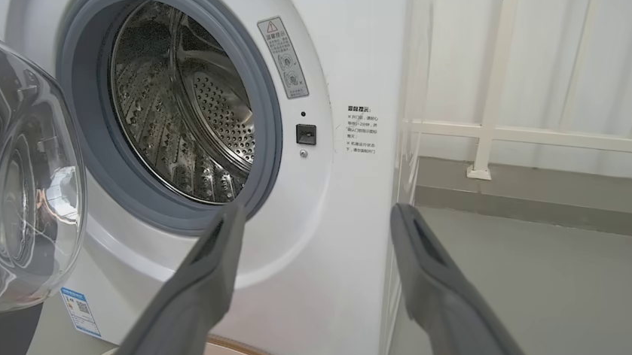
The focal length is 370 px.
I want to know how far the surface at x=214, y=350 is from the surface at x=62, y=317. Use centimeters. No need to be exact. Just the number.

49

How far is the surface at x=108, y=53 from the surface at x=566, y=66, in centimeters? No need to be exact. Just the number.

136

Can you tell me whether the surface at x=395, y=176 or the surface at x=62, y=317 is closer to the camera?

surface at x=395, y=176

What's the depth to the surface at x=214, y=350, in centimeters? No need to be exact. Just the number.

57

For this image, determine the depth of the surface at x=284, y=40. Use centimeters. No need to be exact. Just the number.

39

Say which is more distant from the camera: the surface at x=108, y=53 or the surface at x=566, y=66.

surface at x=566, y=66

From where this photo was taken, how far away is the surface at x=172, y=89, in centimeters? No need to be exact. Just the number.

86

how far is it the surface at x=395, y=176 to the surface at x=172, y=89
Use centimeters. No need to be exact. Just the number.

66

